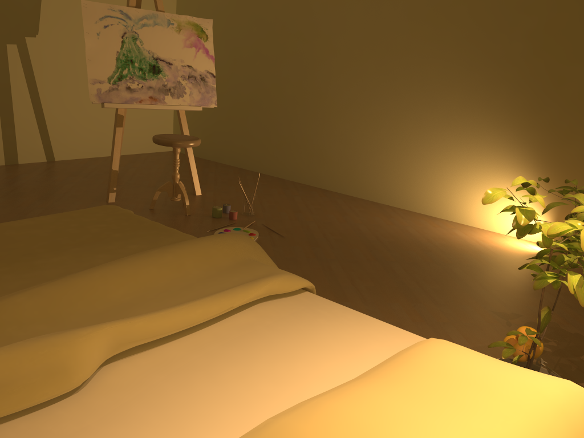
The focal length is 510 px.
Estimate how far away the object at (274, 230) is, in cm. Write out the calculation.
Edge pixels: (261, 223), (284, 237)
True size ≈ 19.4 cm
Size in pixels = sqrt((284 - 261)^2 + (237 - 223)^2) = 27 px
Distance = focal length * true size / size in pixels = 510 * 19.4 / 27 = 366.4 cm
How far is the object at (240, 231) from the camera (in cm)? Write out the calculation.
Edge pixels: (216, 231), (258, 237)
True size ≈ 28.5 cm
Size in pixels = sqrt((258 - 216)^2 + (237 - 231)^2) = 42 px
Distance = focal length * true size / size in pixels = 510 * 28.5 / 42 = 346.1 cm
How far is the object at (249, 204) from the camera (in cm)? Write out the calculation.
Edge pixels: (254, 191), (253, 214)
True size ≈ 17.9 cm
Size in pixels = sqrt((254 - 253)^2 + (214 - 191)^2) = 23 px
Distance = focal length * true size / size in pixels = 510 * 17.9 / 23 = 396.9 cm
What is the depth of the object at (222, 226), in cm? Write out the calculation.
Edge pixels: (206, 231), (235, 222)
True size ≈ 21.1 cm
Size in pixels = sqrt((235 - 206)^2 + (231 - 222)^2) = 30 px
Distance = focal length * true size / size in pixels = 510 * 21.1 / 30 = 358.7 cm
